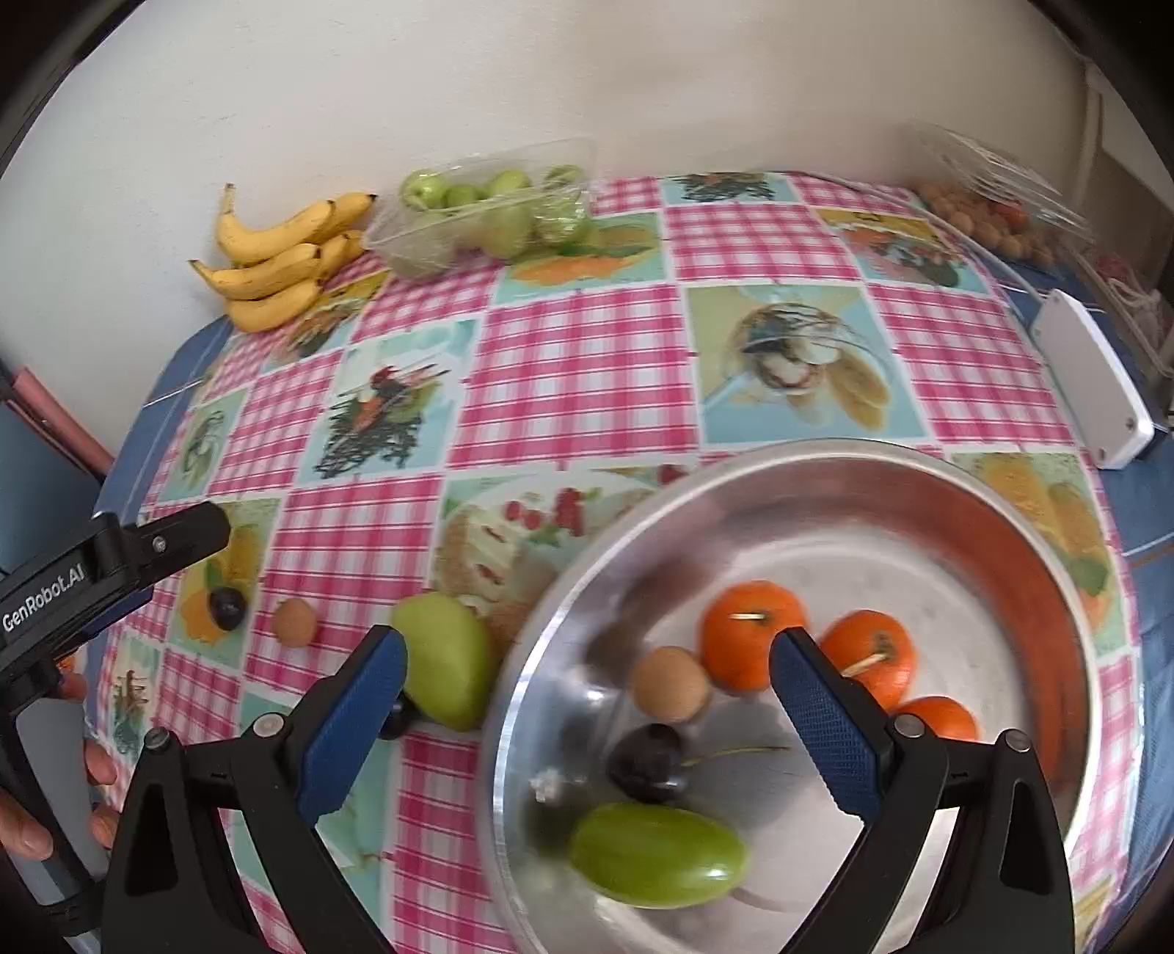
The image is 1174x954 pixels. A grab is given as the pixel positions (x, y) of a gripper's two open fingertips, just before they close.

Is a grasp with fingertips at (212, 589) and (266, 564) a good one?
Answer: No

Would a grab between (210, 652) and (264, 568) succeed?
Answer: Yes

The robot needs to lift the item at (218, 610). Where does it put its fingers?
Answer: [[225, 648], [245, 574]]

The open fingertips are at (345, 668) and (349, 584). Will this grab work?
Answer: No

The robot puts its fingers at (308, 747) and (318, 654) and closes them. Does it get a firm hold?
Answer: No

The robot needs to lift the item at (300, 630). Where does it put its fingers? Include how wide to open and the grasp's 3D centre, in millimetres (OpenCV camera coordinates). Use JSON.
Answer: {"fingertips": [[293, 671], [316, 584]], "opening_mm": 47, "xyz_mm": [-142, 62, 189]}

